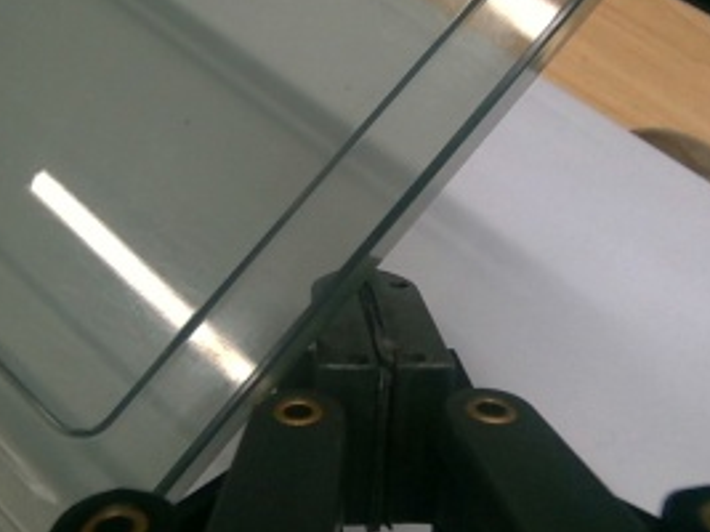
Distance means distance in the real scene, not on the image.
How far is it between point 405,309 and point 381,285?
10 millimetres

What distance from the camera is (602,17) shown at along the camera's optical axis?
0.214 metres

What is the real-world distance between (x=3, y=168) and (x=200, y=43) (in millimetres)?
59

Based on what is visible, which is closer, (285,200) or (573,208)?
(285,200)

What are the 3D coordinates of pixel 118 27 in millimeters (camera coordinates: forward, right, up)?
(148, -62, 62)

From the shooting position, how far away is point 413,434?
0.078m

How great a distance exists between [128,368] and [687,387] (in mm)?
113

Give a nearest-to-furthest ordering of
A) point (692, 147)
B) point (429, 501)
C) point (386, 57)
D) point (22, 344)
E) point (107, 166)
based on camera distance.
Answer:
1. point (429, 501)
2. point (22, 344)
3. point (107, 166)
4. point (386, 57)
5. point (692, 147)

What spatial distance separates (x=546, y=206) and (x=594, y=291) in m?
0.023

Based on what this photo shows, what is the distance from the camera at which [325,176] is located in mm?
121

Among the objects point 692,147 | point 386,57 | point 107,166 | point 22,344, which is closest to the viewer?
point 22,344

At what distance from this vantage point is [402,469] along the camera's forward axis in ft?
0.257

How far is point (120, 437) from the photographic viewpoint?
0.083 metres

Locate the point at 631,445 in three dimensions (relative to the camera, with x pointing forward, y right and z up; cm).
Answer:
(11.9, 5.5, -3.6)

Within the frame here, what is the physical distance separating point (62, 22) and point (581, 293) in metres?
0.145

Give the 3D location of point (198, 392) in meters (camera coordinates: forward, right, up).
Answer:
(0.088, -0.025, -0.020)

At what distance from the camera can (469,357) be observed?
122mm

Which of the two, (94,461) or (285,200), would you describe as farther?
(285,200)

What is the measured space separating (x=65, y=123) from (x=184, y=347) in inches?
2.91

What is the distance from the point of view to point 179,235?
0.123 metres

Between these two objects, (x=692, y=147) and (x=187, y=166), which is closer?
(x=187, y=166)

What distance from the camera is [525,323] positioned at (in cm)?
12.8

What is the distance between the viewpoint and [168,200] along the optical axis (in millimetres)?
127
